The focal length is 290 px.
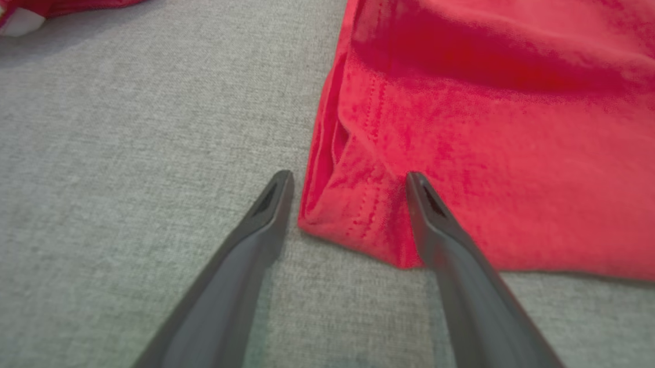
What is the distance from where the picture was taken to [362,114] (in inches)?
4.50

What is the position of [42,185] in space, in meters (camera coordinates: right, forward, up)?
(-0.101, 0.100, 0.000)

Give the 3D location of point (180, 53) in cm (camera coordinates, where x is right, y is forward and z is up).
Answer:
(-7.1, 13.4, 6.3)

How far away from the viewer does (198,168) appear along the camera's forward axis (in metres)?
0.104

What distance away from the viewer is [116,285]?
86 millimetres

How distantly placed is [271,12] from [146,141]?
3.95 inches

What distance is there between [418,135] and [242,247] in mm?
80

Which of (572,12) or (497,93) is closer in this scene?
(497,93)

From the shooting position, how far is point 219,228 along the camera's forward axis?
94mm

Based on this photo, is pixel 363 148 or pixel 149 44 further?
pixel 149 44

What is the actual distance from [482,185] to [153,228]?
114mm

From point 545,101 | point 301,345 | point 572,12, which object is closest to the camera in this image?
point 301,345

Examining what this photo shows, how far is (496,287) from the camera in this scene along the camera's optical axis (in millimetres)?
62

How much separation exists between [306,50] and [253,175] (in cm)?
7.5

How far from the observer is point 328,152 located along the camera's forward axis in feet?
0.346

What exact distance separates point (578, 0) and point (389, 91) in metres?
0.179

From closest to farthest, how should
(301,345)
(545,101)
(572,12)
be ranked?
(301,345)
(545,101)
(572,12)

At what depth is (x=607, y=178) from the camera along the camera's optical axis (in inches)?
4.10

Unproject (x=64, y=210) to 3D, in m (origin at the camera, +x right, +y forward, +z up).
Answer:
(-0.088, 0.096, -0.009)

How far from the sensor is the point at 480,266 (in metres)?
0.067

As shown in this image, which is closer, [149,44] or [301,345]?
[301,345]

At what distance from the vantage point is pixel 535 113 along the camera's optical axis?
0.399 ft

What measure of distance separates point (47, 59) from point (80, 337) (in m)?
0.134
